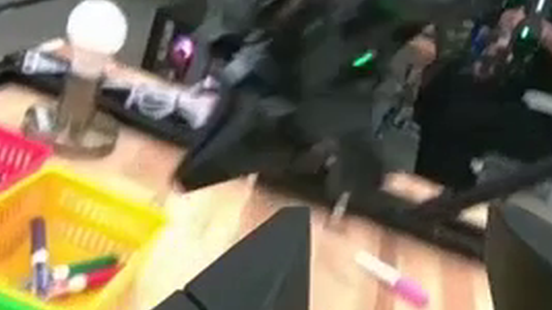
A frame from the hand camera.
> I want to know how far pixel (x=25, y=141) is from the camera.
approximately 594 mm
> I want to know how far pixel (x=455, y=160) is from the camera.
approximately 2494 mm
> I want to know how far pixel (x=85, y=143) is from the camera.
approximately 714 mm
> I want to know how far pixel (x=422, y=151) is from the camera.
approximately 2588 mm
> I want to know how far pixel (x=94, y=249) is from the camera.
approximately 565 mm
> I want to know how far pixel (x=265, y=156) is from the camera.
approximately 421 mm
